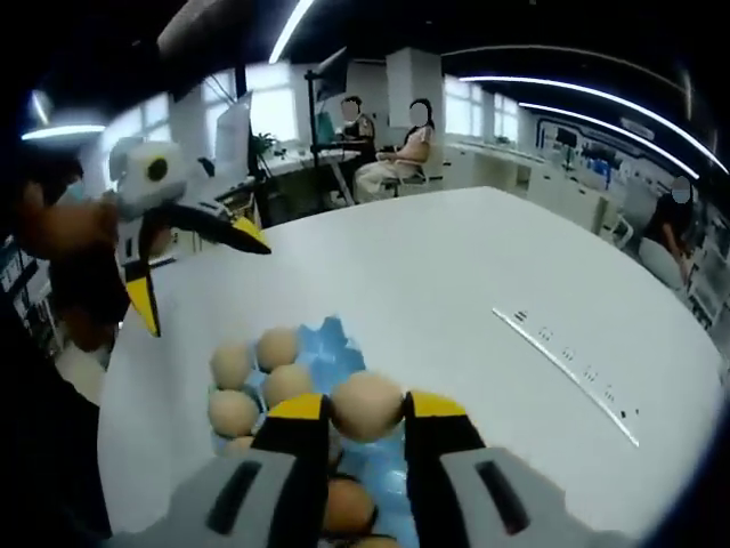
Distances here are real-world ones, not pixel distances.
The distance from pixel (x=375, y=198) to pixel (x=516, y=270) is 1782mm.
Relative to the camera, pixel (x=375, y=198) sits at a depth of 1976mm.
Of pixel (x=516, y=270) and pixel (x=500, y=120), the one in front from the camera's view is pixel (x=516, y=270).
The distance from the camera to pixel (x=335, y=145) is 1505mm.
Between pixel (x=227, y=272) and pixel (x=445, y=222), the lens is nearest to pixel (x=227, y=272).
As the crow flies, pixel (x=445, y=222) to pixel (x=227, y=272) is 462mm.
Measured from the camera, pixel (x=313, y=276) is 357mm away.
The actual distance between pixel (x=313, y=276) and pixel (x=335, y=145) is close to 1506mm.
